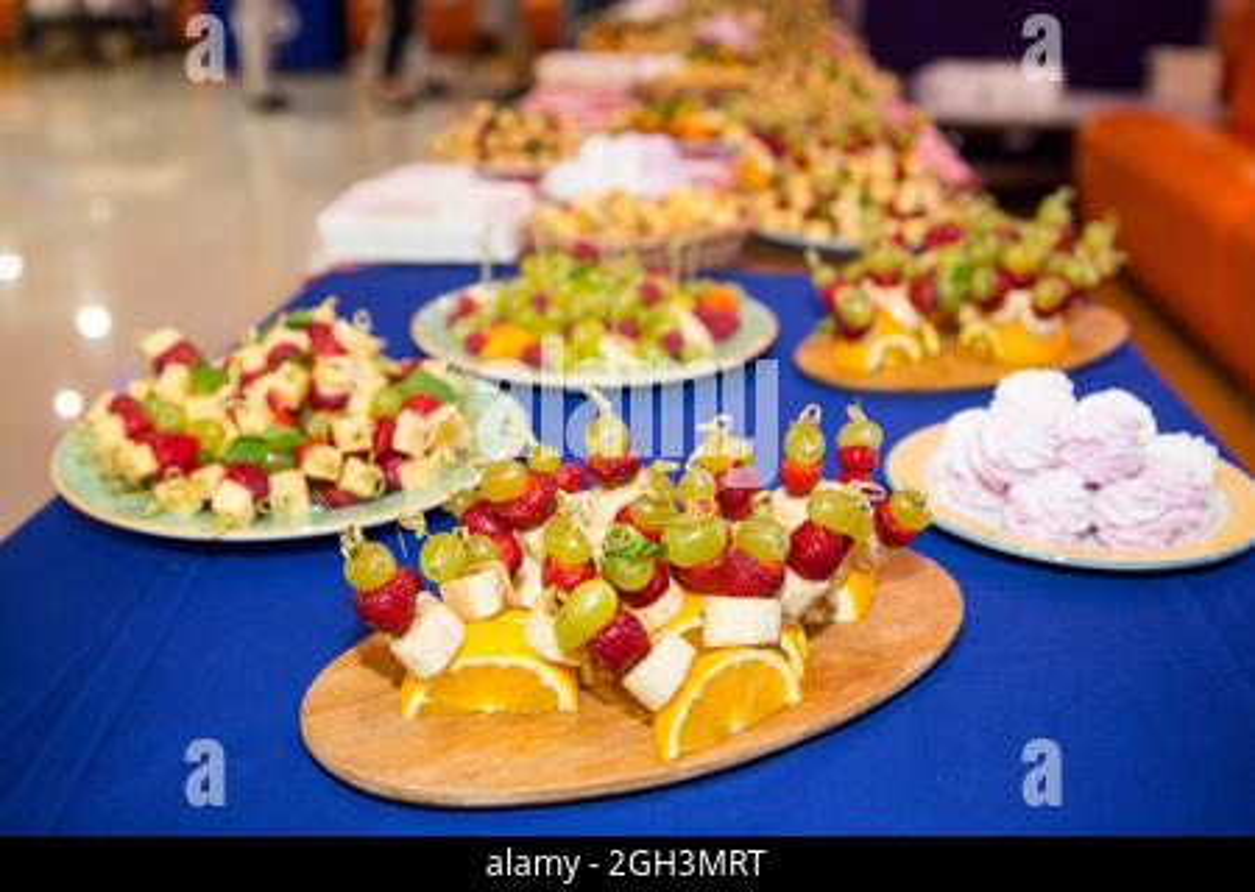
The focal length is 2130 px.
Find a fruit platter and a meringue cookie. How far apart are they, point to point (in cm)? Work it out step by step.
Fruit platter: at (631, 623), depth ~ 93.0 cm
Meringue cookie: at (1105, 436), depth ~ 111.9 cm
Offset across the image ~ 26.2 cm
Depth offset = 111.9 - 93.0 = 18.9 cm
Total distance = sqrt(offset across the image**2 + depth offset**2) = sqrt(26.2**2 + 18.9**2) = 32.3 cm
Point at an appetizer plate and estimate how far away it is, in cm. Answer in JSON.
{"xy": [603, 726], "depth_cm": 96.8}
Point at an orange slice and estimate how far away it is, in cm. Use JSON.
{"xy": [495, 675], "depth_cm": 97.1}
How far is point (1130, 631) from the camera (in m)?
1.070
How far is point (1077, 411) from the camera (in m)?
1.134
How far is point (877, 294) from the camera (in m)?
1.482
